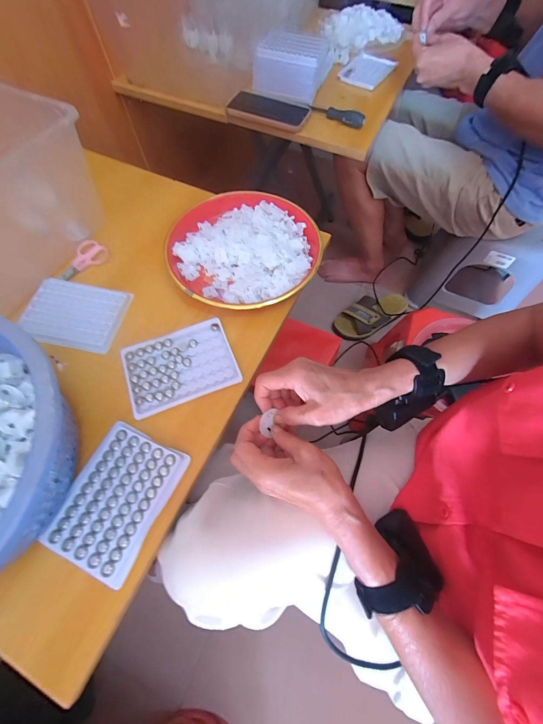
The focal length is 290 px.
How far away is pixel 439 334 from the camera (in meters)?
0.632

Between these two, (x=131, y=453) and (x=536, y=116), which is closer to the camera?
(x=131, y=453)

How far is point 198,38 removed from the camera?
66.2 cm

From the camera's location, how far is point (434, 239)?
1.058 meters

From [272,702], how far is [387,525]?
0.742m

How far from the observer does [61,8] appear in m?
0.515

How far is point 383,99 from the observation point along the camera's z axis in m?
0.686

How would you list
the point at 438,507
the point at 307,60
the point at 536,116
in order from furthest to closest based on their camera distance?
the point at 307,60, the point at 536,116, the point at 438,507

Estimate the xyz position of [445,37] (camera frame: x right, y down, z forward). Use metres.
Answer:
(0.322, -0.601, 0.534)

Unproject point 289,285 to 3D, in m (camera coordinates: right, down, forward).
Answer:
(0.025, -0.106, 0.396)

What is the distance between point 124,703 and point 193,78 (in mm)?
1387

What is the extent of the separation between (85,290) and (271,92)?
1.784 feet

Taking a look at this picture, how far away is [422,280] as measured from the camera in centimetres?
102.0

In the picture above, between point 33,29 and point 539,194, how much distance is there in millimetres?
1006

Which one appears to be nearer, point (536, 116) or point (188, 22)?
point (536, 116)

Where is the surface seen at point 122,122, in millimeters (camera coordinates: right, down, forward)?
(-358, -575, 694)

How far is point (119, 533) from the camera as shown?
278 millimetres

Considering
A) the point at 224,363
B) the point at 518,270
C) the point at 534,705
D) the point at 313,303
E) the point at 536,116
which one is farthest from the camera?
the point at 313,303

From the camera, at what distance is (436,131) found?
0.755 m

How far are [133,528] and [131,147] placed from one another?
2.867ft

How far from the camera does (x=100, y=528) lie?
0.281 metres

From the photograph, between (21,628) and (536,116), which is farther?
(536,116)

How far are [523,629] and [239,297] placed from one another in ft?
1.246
